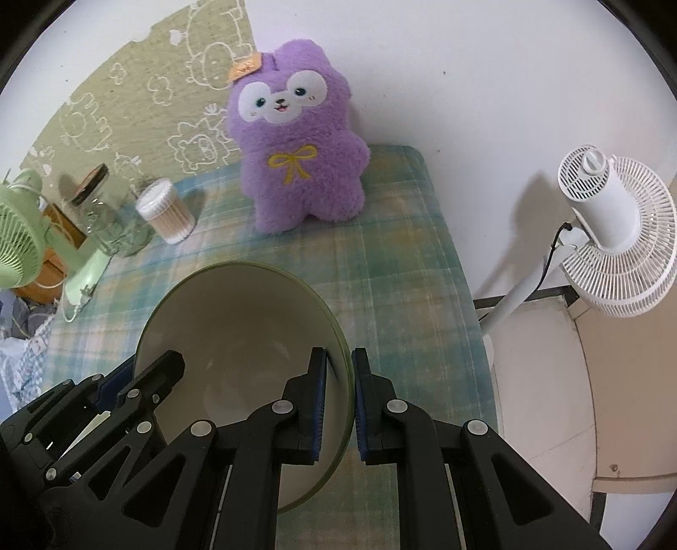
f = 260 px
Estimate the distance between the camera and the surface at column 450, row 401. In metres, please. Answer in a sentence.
The range from the camera to the surface at column 450, row 401 is 0.170 m.
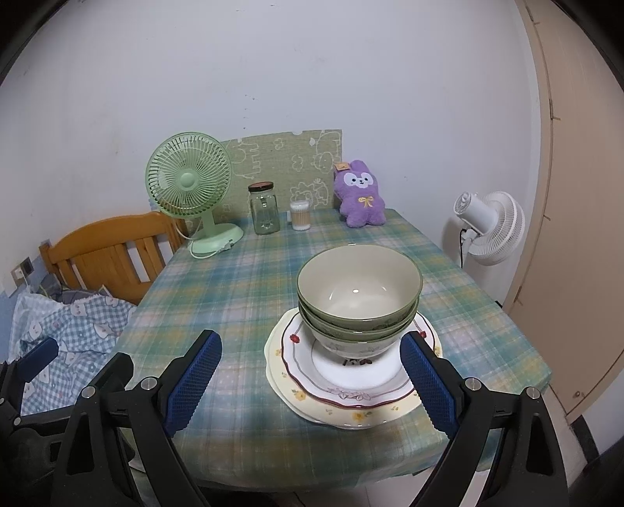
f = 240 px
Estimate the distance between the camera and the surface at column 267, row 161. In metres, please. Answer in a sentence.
The range from the camera to the surface at column 267, row 161 is 0.714 m.
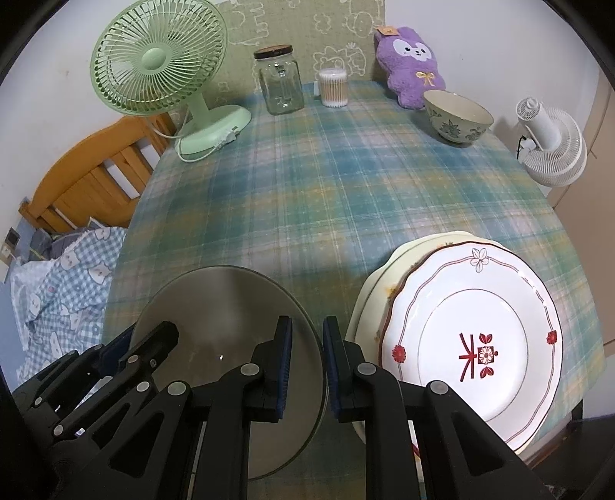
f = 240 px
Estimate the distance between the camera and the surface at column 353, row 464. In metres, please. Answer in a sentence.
The range from the camera to the surface at column 353, row 464 is 0.139 m.
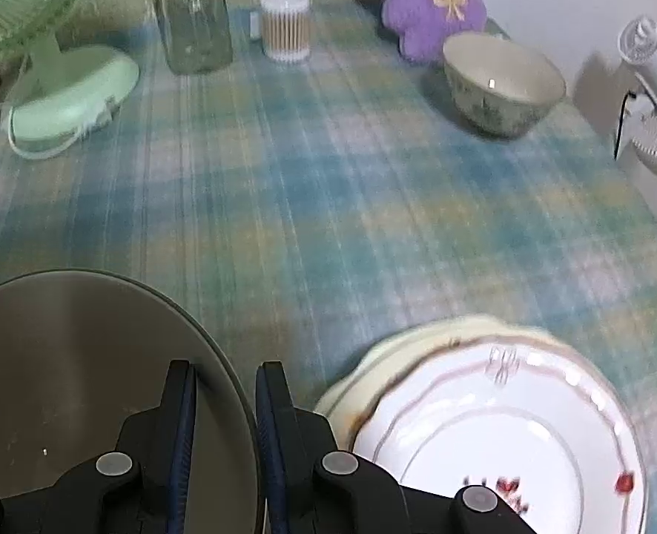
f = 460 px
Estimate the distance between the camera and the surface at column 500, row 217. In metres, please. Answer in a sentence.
The range from the camera to the surface at column 500, row 217 is 0.360 m.
